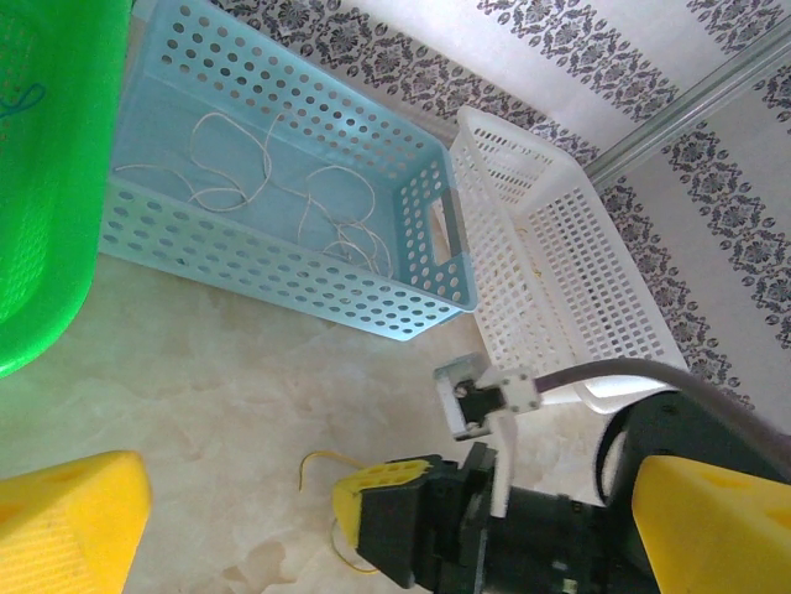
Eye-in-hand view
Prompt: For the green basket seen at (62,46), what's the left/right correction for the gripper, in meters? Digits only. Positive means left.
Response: 0.228

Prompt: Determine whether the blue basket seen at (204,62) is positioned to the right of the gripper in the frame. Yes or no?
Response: no

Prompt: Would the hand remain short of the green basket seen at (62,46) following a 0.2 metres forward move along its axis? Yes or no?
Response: yes

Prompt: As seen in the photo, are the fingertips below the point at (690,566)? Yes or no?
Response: no

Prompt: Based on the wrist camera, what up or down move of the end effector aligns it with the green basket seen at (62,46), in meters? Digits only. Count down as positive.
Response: -0.084

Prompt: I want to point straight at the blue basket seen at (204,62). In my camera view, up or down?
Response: up

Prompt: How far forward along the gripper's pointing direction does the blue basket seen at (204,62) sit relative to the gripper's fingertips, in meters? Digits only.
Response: 0.384

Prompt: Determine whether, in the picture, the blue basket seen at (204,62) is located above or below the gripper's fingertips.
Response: above

